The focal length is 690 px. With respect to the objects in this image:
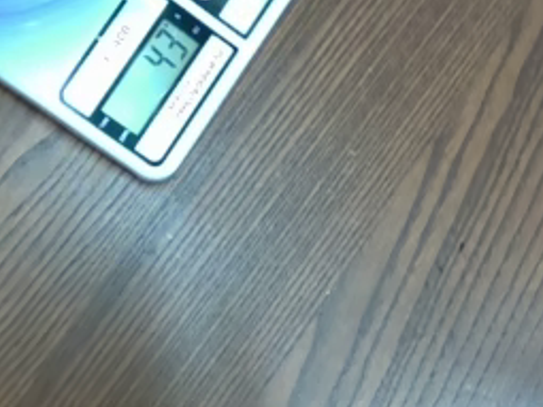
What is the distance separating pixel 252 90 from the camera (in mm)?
341

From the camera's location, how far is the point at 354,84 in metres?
0.35

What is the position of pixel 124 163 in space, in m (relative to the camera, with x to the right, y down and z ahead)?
(-0.067, -0.018, 0.307)

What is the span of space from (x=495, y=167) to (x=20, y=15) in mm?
240

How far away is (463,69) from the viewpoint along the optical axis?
36.7 cm

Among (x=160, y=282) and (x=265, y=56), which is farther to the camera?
(x=265, y=56)

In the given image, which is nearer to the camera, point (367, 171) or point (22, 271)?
point (22, 271)

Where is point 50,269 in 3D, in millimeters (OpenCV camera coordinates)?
(-103, 31, 310)

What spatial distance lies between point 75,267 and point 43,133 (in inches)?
2.55

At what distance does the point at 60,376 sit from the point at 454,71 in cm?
24.5

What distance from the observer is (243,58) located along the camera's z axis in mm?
327

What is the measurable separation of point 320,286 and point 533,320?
110 mm

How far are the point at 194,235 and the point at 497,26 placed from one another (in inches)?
7.44

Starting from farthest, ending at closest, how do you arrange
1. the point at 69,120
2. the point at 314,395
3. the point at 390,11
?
the point at 390,11 > the point at 314,395 > the point at 69,120

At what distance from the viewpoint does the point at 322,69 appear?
13.80 inches

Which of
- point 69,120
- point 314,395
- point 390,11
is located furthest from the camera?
point 390,11

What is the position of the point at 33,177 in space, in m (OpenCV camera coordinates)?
(-0.112, -0.012, 0.313)

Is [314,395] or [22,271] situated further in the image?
[314,395]

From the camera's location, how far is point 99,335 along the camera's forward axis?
0.31 metres

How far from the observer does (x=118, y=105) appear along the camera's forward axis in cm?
30.7

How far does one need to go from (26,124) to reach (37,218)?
44 millimetres

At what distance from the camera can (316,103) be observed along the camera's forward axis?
1.141ft

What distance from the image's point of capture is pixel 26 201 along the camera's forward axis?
1.021 ft
